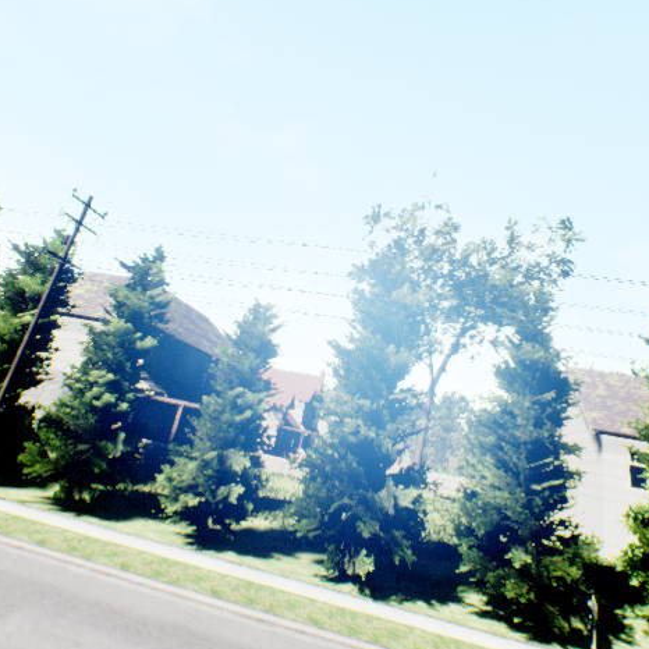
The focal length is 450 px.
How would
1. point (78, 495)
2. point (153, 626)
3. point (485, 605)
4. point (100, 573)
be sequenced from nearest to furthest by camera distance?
point (153, 626) → point (100, 573) → point (485, 605) → point (78, 495)

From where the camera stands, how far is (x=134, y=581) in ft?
40.7

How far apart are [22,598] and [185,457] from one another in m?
7.64

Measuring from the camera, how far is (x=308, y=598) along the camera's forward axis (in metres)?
13.2

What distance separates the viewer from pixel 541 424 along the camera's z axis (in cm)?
1515

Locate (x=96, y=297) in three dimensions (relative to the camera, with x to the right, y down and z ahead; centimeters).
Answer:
(-1538, -198, 3130)

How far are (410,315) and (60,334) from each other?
2254cm

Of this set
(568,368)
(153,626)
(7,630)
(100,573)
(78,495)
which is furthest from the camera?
(568,368)

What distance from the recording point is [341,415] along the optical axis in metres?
16.4

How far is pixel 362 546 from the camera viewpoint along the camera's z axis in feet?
50.9

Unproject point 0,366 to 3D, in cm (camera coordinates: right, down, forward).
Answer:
(-1405, 174, 2067)

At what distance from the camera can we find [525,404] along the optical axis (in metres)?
15.3

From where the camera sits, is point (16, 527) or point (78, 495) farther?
point (78, 495)

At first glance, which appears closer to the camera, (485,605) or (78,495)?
(485,605)

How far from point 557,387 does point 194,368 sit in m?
24.7

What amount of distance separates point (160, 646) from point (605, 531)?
2214cm

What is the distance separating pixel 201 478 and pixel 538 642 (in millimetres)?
11361

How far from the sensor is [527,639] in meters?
13.5

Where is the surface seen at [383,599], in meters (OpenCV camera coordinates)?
(1.90, 8.44, 14.66)

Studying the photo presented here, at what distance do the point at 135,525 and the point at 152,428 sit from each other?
1236cm

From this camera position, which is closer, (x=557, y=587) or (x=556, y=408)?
(x=557, y=587)

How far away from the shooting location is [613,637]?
14909 mm

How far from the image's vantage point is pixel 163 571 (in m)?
13.1
